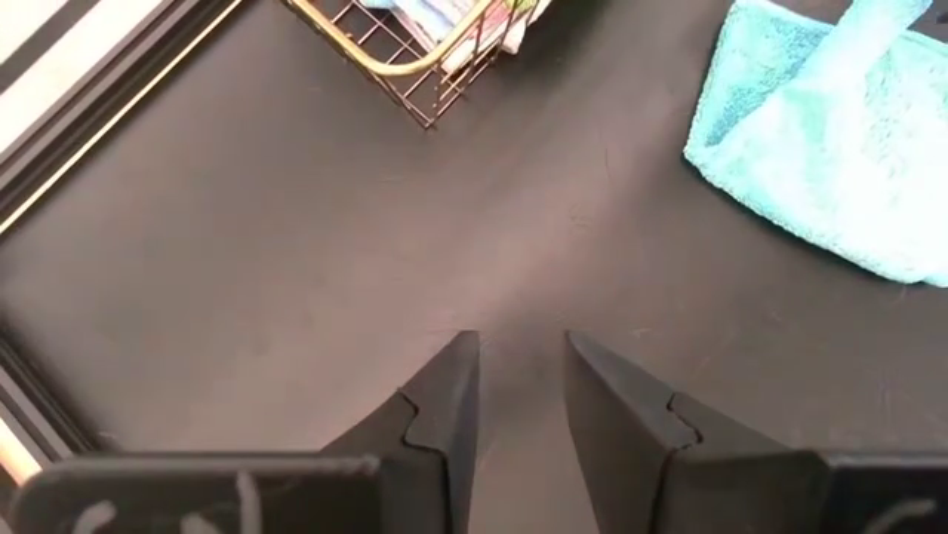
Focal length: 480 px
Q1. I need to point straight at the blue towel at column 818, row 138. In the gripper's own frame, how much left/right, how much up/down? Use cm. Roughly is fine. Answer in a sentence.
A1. It's 20cm right and 3cm up.

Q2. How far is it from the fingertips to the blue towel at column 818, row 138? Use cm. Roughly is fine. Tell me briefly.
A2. Estimated at 29cm.

